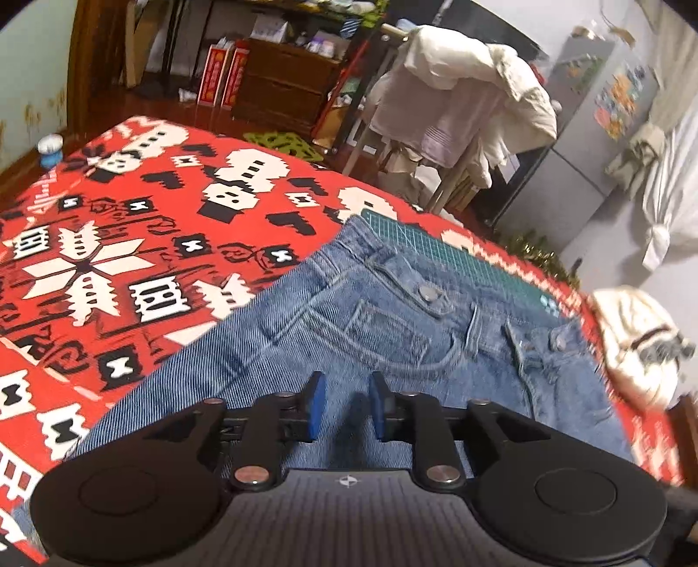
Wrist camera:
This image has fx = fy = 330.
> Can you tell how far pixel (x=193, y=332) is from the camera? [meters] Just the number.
0.171
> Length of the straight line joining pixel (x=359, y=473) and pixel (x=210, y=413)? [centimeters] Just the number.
4.9
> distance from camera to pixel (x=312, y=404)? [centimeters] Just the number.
10.5
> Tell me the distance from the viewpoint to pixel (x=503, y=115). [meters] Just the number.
0.776
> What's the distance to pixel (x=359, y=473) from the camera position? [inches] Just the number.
2.4
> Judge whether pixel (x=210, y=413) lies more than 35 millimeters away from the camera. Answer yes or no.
yes
